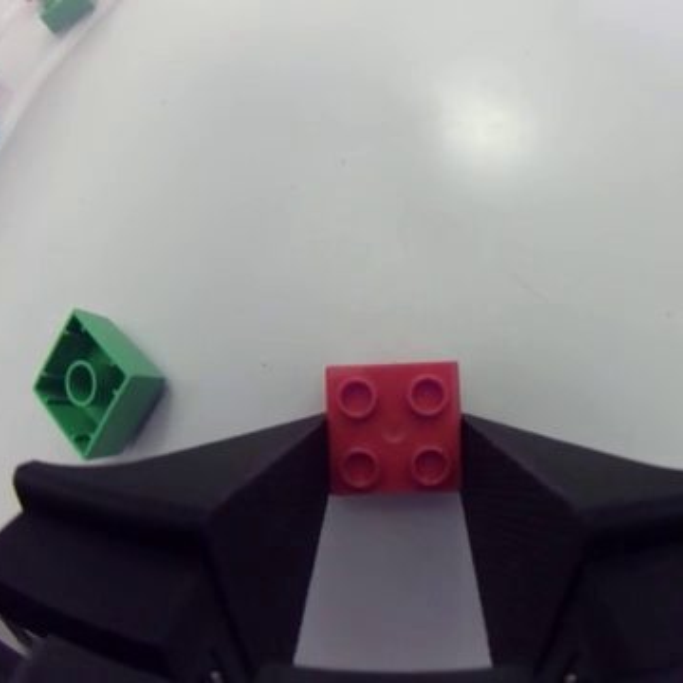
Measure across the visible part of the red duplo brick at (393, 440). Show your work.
Physical size ≈ 2.9 cm
Opposite edges: (391, 364), (395, 493)
Size in pixels = sqrt((395 - 391)^2 + (493 - 364)^2) = 129 px
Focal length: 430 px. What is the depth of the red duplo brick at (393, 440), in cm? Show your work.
Distance from the camera = focal length * physical size / size in pixels = 430 * 2.9 / 129 = 9.7 cm
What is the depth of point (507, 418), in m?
0.12
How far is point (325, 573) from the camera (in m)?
0.11
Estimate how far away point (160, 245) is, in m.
0.13
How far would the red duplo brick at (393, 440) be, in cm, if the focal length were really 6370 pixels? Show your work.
Distance from the camera = focal length * physical size / size in pixels = 6370 * 2.9 / 129 = 143.2 cm
